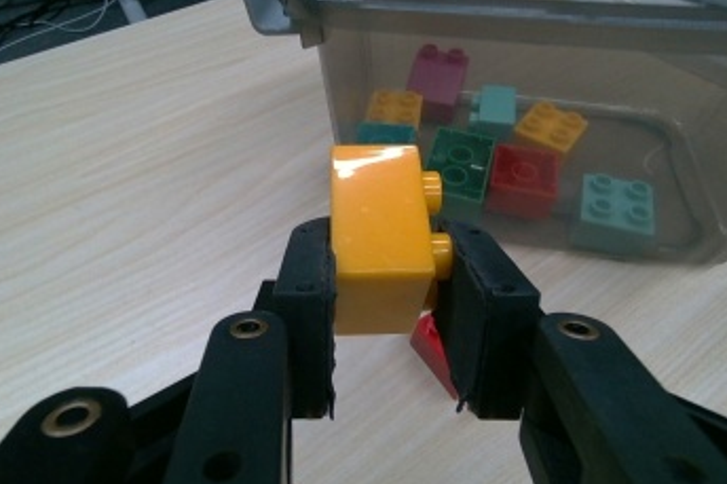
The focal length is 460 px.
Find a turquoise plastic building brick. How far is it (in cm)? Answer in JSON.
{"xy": [611, 229], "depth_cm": 21.0}
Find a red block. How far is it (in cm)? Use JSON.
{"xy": [523, 197], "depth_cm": 20.4}
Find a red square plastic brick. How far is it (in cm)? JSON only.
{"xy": [425, 343], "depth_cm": 19.2}
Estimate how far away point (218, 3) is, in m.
0.421
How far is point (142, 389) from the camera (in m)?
0.198
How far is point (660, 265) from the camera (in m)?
0.228
